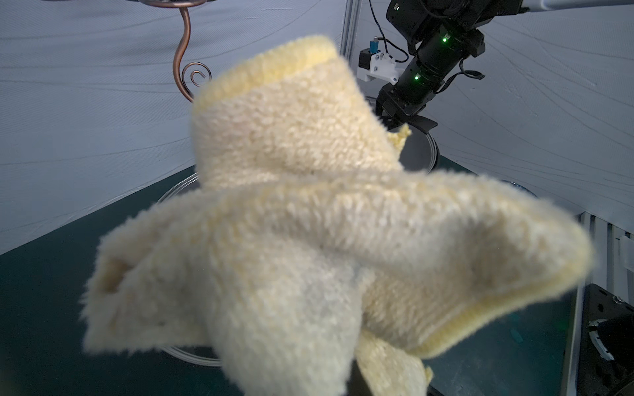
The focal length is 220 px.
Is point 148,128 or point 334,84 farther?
point 148,128

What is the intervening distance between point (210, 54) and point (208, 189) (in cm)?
49.2

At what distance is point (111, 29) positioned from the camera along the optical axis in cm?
33.6

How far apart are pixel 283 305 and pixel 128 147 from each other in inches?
20.86

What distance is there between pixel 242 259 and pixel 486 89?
66.5cm

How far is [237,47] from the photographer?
473 millimetres

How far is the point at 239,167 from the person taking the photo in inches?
2.52

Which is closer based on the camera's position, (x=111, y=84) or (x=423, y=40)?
(x=423, y=40)

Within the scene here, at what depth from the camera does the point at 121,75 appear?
0.370 m

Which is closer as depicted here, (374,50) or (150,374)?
(150,374)

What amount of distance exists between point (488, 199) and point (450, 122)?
2.173 ft

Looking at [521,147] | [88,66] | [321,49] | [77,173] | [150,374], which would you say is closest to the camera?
[321,49]

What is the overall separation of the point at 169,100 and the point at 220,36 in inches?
6.16

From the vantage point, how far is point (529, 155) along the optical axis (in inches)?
20.33

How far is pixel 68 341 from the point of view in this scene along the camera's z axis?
0.301 metres

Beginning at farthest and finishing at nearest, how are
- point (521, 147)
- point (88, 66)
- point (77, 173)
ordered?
1. point (521, 147)
2. point (77, 173)
3. point (88, 66)

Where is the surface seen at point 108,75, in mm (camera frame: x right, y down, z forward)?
(-334, -178, 359)

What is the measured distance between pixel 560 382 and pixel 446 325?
0.445 metres

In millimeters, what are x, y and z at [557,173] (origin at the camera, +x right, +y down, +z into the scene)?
(548, -41, 498)

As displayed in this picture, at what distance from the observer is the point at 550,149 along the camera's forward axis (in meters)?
0.487

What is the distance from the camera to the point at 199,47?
426 mm

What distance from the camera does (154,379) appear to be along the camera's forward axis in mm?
282

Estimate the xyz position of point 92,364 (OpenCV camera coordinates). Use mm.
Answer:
(-288, 209, 288)
